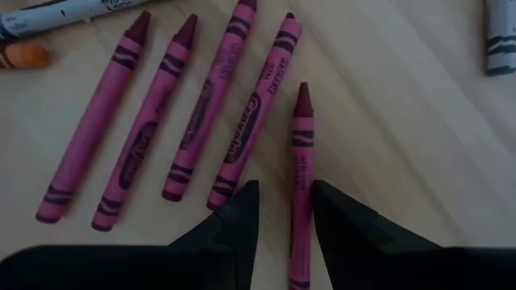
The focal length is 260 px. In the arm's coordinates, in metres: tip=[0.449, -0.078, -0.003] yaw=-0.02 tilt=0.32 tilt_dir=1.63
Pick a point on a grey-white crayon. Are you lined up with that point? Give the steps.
Grey-white crayon: pixel (52, 14)
Going straight down, the gripper lands at: (286, 190)
Gap right in the picture: about -0.088 m
Gap up in the picture: about 0.067 m
Picture right, in the arm's axes = (cos(yaw), sin(yaw)) = (cos(-0.02), sin(-0.02)) = (1.000, -0.020)
Picture up, in the arm's axes = (-sin(yaw), cos(yaw)) = (0.020, 1.000)
Move = gap right * picture right + gap up * picture up = -0.088 * (1.000, -0.020) + 0.067 * (0.020, 1.000) = (-0.087, 0.069) m
Goal = tip + move = (0.449, -0.078) + (-0.087, 0.069) = (0.362, -0.009) m
Distance to move = sqrt((-0.087)^2 + 0.069^2) = 0.111 m
Lined up (within 0.02 m)? 0.111 >= 0.02, so no
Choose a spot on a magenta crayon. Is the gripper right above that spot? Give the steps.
Magenta crayon: pixel (285, 43)
Going straight down, the gripper lands at: (286, 190)
Gap right in the picture: about -0.001 m
Gap up in the picture: about 0.057 m
Picture right, in the arm's axes = (cos(yaw), sin(yaw)) = (cos(-0.02), sin(-0.02)) = (1.000, -0.020)
Picture up, in the arm's axes = (-sin(yaw), cos(yaw)) = (0.020, 1.000)
Move = gap right * picture right + gap up * picture up = -0.001 * (1.000, -0.020) + 0.057 * (0.020, 1.000) = (0.000, 0.057) m
Goal = tip + move = (0.449, -0.078) + (0.000, 0.057) = (0.449, -0.021) m
Distance to move = sqrt(0.000^2 + 0.057^2) = 0.057 m
Lined up (within 0.02 m)? 0.057 >= 0.02, so no
